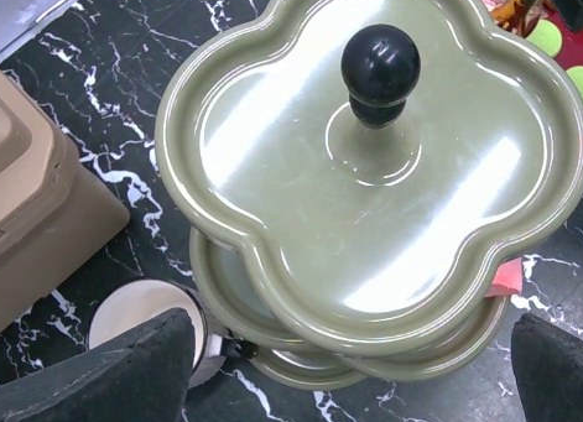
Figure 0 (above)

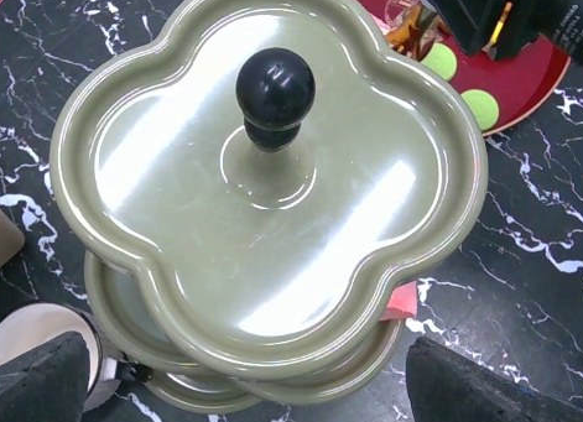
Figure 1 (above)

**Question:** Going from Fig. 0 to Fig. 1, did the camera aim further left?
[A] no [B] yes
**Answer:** [A]

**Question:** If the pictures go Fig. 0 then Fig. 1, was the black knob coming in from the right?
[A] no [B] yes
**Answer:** [B]

